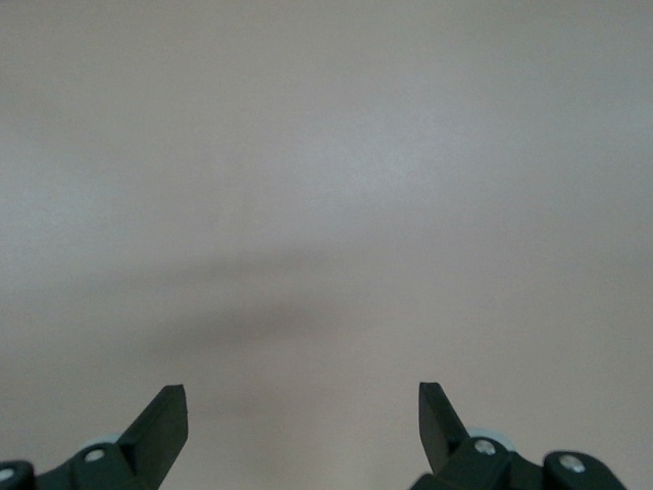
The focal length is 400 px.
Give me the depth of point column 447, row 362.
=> 62.6 cm
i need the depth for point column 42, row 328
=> 61.8 cm
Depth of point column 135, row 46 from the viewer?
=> 57.0 cm
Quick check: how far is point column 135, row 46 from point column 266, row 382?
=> 54.4 cm
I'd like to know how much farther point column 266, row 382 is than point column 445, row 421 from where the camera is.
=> 51.0 cm
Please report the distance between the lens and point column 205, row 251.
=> 60.5 cm
